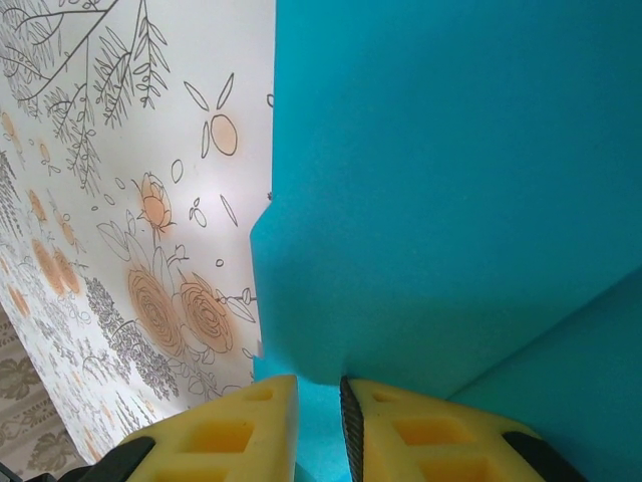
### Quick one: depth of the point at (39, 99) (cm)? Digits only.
15.3

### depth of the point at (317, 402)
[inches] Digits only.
4.0

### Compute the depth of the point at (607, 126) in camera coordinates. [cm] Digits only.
4.3

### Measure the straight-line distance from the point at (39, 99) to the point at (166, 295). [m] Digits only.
0.094

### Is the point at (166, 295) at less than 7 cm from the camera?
nope

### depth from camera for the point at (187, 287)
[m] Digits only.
0.129

